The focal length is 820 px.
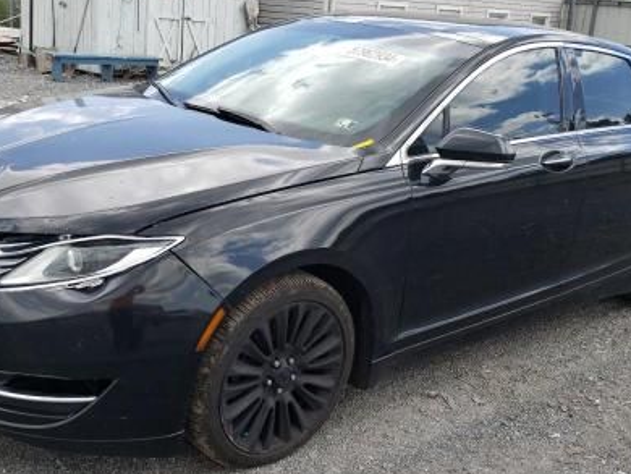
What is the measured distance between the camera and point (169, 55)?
14779 millimetres

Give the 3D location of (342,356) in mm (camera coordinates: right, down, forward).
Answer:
(103, 463, 3174)

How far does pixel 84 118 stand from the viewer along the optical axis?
3423mm

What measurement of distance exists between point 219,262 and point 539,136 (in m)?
1.89

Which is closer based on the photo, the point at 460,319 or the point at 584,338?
the point at 460,319

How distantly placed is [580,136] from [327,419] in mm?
1884

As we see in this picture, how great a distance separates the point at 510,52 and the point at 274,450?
2.08 m

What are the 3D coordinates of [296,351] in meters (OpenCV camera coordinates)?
(-0.07, 0.42, 3.01)

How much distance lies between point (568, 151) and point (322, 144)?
138 cm

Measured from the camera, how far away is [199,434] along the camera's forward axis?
280 cm

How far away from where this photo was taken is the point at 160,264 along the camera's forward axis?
258 cm

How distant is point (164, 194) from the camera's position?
2.71m

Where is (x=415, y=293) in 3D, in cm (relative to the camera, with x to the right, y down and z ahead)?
(40, 23, 335)

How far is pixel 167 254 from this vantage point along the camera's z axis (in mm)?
2594

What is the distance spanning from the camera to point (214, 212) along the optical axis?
272 cm

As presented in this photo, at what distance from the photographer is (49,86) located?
1239cm

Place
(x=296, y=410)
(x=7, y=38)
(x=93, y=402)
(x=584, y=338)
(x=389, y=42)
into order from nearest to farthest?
1. (x=93, y=402)
2. (x=296, y=410)
3. (x=389, y=42)
4. (x=584, y=338)
5. (x=7, y=38)

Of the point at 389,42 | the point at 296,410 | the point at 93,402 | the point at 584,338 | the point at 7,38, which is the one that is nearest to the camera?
the point at 93,402

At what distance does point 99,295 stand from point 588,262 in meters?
2.74

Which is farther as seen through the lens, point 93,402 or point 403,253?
point 403,253

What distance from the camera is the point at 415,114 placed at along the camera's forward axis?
3352mm

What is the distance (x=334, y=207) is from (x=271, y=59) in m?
1.29

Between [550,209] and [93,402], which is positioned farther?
[550,209]
